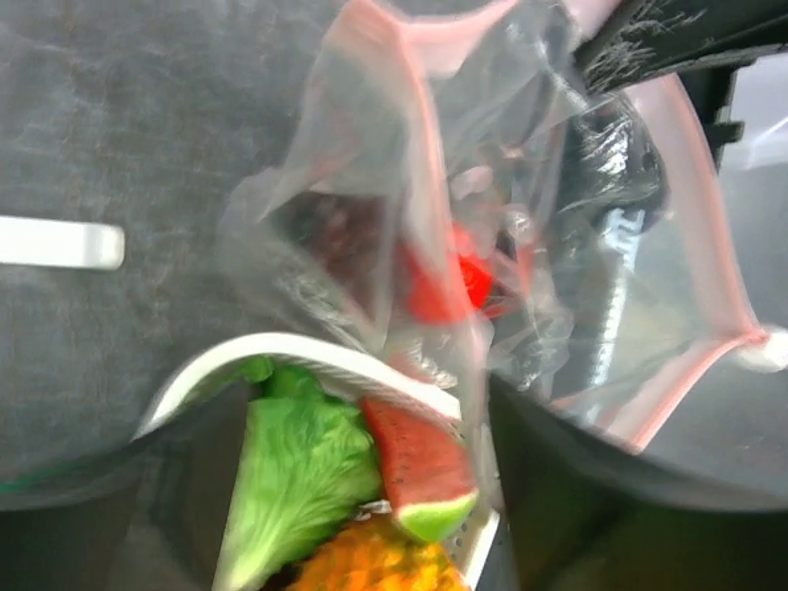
In the approach direction, what's the distance between the fingertips and the white perforated basket located at (273, 344)?
(1) 4.2 inches
(2) 1.9 inches
1
which way to nudge the arm for the white perforated basket located at (273, 344), left or right
(1) right
(2) left
2
